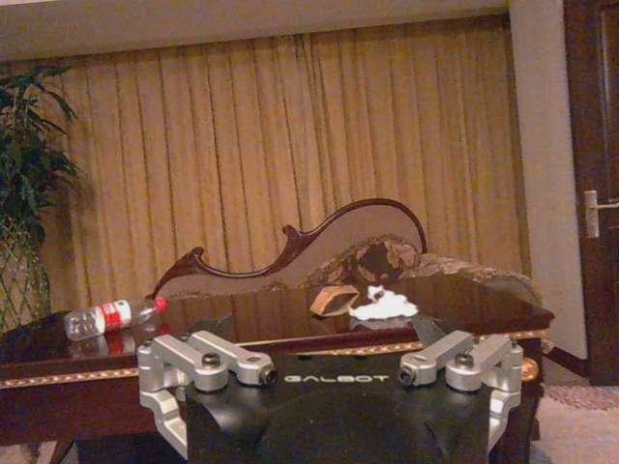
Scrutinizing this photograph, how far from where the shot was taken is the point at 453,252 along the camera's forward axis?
282.8 cm

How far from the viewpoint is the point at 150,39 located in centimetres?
251.8

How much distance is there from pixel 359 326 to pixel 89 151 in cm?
275.7

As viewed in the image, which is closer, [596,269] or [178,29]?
[596,269]

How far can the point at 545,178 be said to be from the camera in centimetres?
218.7

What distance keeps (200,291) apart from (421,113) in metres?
1.99

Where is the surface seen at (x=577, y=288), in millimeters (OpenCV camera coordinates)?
(1454, 286, 2000)

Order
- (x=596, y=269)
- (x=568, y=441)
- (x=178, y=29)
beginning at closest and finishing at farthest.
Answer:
(x=568, y=441) < (x=596, y=269) < (x=178, y=29)

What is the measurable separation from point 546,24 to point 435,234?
142.5 cm

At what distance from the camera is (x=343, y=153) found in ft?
9.07

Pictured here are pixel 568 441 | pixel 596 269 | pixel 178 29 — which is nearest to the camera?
pixel 568 441

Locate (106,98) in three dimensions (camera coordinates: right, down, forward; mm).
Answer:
(-1441, -997, 2727)

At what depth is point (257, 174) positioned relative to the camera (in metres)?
2.77

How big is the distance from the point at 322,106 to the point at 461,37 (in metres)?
1.15

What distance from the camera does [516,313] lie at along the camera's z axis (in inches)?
26.62

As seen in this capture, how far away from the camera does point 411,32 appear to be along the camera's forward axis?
275.7cm

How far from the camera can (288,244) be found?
7.541ft

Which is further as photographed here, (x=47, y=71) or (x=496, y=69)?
(x=496, y=69)

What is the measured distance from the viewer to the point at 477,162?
2786 millimetres

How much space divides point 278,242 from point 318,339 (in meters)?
2.16

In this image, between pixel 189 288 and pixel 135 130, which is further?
pixel 135 130

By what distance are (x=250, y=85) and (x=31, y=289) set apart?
6.311ft

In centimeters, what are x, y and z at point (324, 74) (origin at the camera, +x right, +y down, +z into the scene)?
(14.1, -117.2, 275.6)
